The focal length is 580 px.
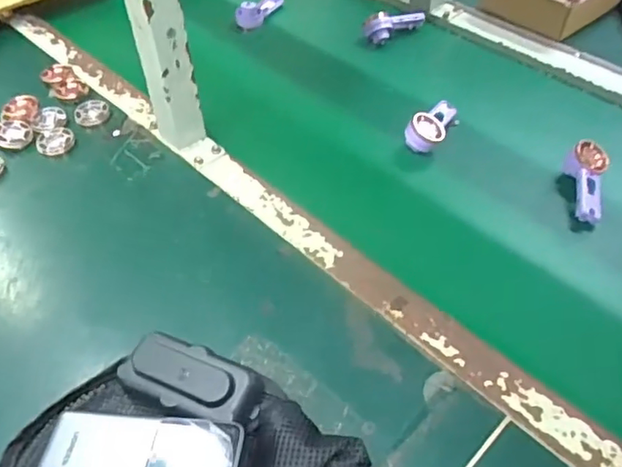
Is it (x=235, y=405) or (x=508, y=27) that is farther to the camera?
(x=508, y=27)

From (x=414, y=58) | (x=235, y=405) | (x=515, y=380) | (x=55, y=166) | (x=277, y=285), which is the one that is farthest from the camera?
(x=414, y=58)

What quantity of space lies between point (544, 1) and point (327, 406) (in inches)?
23.60

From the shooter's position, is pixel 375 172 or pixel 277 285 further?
pixel 375 172

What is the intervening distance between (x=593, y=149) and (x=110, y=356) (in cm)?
49.9

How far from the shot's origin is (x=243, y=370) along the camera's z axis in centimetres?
41.1

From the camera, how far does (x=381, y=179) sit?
67.4cm

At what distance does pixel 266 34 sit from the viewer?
2.682 feet

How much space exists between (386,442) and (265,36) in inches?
23.44

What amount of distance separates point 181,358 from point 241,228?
16.6 centimetres

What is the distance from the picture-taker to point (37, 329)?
0.490 meters

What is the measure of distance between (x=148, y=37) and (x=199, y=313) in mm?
259

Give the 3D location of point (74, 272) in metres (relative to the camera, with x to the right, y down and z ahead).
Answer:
(-0.215, 0.036, 0.525)

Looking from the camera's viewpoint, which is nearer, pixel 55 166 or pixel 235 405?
pixel 235 405

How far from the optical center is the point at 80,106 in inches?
26.08

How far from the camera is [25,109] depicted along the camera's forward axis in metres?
0.656

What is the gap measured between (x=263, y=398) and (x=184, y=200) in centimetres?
24.2

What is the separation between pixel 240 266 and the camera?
526 millimetres

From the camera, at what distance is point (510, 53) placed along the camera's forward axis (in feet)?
2.469

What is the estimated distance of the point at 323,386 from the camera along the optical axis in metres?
0.452

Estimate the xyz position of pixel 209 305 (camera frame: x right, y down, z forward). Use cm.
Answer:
(-8.8, 6.3, 50.3)

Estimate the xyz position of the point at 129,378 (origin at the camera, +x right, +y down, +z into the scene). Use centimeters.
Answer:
(-13.2, 10.5, 41.9)

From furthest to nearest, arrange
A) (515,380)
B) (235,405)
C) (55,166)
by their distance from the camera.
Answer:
(55,166) → (515,380) → (235,405)
